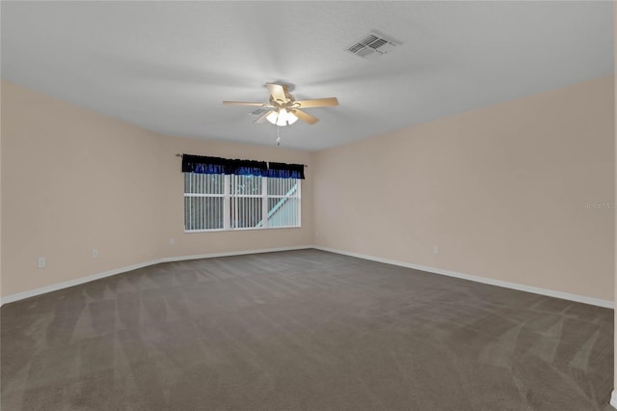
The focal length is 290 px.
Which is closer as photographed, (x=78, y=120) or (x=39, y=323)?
(x=39, y=323)

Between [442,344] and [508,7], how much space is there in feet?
8.64

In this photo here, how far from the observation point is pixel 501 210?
411cm

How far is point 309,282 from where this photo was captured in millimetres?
4340

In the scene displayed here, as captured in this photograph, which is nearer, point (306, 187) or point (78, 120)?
point (78, 120)

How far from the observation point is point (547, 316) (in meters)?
2.96

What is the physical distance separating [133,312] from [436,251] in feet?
14.6

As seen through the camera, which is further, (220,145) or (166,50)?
(220,145)

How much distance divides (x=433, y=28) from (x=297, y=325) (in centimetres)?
286

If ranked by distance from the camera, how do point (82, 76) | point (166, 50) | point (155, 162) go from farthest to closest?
point (155, 162) → point (82, 76) → point (166, 50)

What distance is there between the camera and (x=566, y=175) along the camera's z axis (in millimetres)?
3543

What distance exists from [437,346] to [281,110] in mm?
2956

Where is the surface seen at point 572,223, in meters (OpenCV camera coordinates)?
(3.18, 0.21, 3.49)

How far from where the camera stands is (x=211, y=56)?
9.14 feet

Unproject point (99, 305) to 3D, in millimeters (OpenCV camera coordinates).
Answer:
(-2383, 1139, 3309)

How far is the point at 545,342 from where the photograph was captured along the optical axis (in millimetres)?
2395

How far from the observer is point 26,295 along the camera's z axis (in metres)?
3.56

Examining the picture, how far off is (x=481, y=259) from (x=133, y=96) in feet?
17.8

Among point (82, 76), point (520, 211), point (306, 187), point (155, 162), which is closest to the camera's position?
point (82, 76)

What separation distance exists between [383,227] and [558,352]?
12.2 feet

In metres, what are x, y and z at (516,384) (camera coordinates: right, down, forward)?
(1.33, 1.14, 1.85)

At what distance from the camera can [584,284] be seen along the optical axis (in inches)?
133

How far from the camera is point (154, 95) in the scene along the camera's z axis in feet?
12.5
